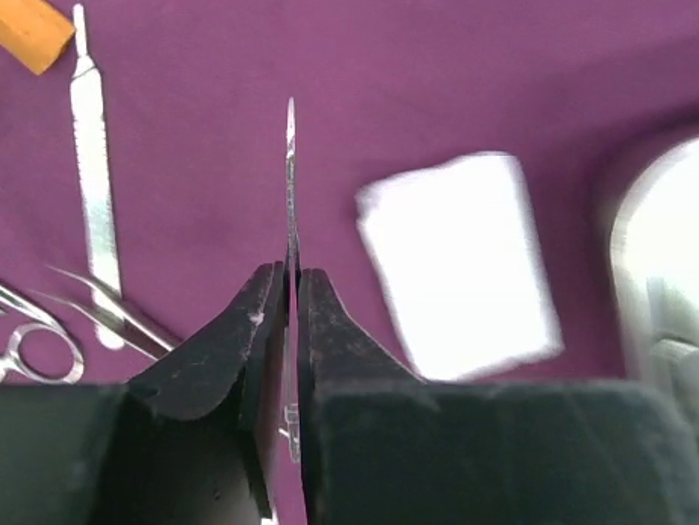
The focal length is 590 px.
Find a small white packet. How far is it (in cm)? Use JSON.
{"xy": [448, 233], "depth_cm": 19.2}
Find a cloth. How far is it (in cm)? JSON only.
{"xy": [539, 0], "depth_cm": 18.7}
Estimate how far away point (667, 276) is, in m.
0.205
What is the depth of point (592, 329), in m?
0.212
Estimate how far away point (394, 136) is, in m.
0.200
